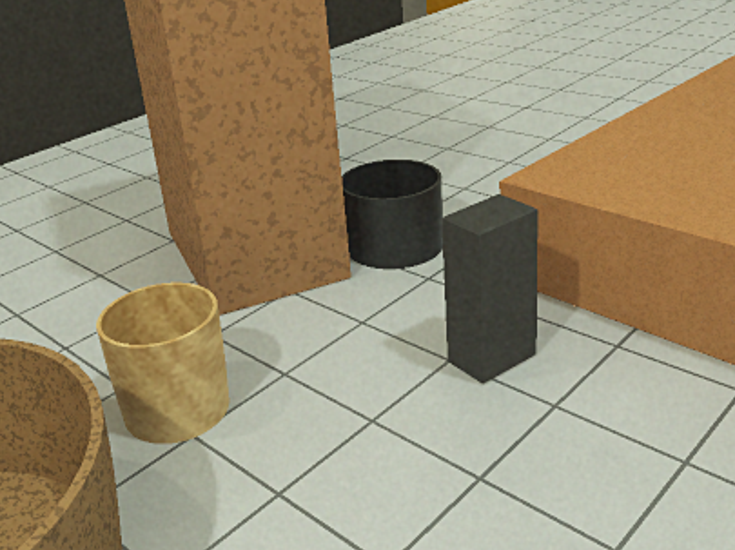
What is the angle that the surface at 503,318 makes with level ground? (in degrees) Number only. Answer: 90
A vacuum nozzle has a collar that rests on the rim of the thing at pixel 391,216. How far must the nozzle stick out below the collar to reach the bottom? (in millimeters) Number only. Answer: 31
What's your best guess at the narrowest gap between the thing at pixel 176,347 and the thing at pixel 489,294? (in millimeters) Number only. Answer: 78
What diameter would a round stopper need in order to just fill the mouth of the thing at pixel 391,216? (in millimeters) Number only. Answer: 43
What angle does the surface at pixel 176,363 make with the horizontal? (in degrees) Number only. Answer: 89
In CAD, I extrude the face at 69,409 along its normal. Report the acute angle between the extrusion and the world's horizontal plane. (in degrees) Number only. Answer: 4
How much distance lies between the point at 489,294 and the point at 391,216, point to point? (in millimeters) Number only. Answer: 89
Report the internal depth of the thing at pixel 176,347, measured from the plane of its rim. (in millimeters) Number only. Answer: 32
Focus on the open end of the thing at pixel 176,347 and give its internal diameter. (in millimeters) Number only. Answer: 37
